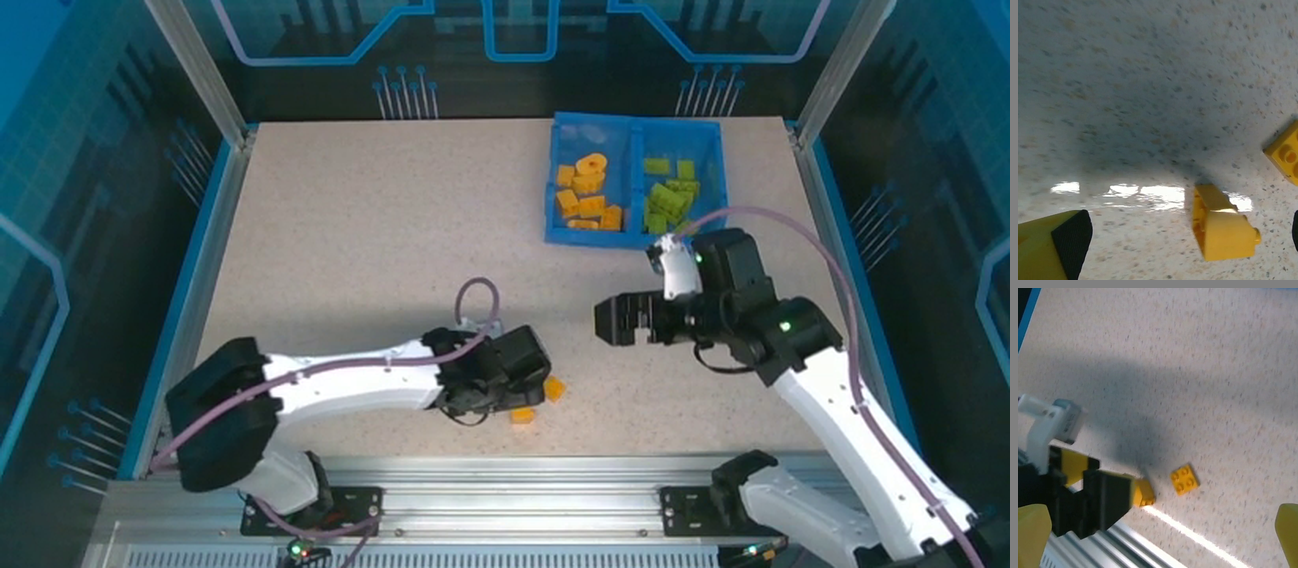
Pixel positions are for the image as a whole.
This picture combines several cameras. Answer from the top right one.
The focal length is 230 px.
forward distance from the fingertips along the approach axis to the tipped orange brick located at (x=1224, y=228): 1.7 cm
in-plane offset from the gripper axis to the tipped orange brick located at (x=1224, y=228): right 1.7 cm; down 2.2 cm
